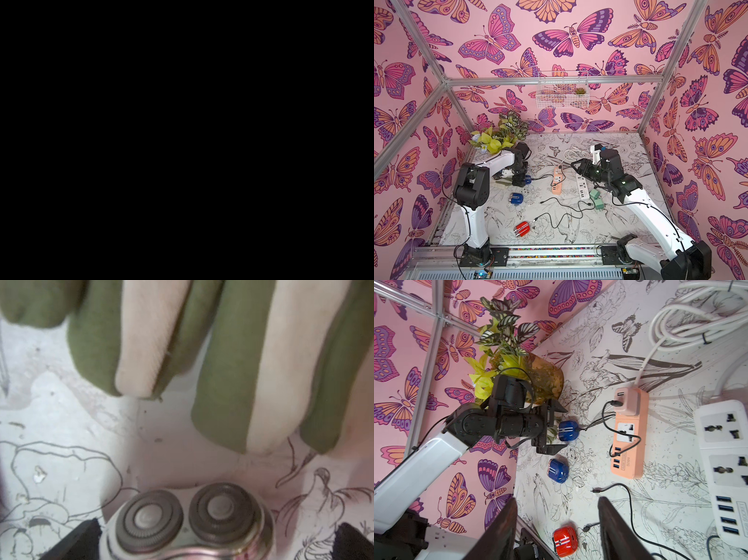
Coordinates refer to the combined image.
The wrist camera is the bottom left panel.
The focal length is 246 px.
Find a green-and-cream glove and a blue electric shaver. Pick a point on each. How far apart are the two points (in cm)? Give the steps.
Green-and-cream glove: pixel (143, 296), depth: about 5.6 cm
Blue electric shaver: pixel (188, 547), depth: about 6.9 cm
Offset across the image: about 6.1 cm
Depth offset = 6.9 - 5.6 = 1.3 cm
Total distance = sqrt(offset across the image^2 + depth offset^2) = sqrt(6.1^2 + 1.3^2) = 6.2 cm
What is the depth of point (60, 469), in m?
0.090
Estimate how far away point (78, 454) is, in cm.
8.8
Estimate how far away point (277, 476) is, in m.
0.098
